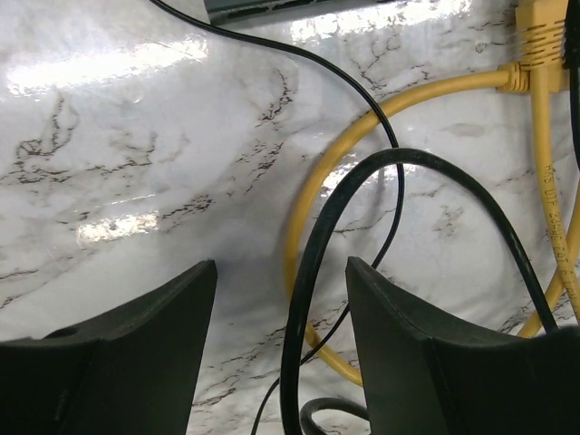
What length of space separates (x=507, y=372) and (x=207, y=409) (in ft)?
0.574

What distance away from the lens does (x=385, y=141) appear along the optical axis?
5.72 inches

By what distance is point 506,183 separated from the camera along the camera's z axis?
161 millimetres

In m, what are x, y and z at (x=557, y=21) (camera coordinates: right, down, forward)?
(0.092, -0.069, 0.122)

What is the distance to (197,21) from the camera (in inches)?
4.65

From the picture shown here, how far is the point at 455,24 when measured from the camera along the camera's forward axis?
13.3 centimetres

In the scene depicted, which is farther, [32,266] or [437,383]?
[32,266]

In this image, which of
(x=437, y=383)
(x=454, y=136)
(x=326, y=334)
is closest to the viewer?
(x=437, y=383)

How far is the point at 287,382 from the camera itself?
123mm

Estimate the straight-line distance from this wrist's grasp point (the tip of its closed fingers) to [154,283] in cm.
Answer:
5.3

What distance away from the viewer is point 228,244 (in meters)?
0.150

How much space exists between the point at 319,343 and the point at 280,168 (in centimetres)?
8.9

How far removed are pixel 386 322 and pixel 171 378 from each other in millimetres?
59

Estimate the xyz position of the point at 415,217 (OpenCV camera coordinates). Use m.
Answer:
(0.056, -0.002, 0.160)

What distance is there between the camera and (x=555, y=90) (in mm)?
137

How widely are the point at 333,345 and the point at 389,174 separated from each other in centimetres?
9.0

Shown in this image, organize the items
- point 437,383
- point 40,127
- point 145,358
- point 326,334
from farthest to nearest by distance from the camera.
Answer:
point 326,334 > point 40,127 > point 145,358 > point 437,383

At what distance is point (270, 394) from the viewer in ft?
0.602

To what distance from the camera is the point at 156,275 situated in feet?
0.492

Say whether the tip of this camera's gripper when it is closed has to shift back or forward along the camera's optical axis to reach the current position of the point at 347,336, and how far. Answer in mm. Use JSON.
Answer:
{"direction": "forward", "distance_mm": 29}

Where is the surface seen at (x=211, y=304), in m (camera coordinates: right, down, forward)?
(-0.032, 0.032, 0.139)

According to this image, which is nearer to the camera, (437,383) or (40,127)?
(437,383)

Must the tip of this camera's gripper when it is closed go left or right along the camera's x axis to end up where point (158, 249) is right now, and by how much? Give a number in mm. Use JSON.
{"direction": "left", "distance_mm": 49}

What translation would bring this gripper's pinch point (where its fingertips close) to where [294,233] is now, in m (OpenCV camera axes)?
(0.007, -0.014, 0.000)

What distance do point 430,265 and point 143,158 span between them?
136 millimetres

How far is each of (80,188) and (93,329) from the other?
0.077 metres

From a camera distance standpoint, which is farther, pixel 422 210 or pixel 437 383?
pixel 422 210
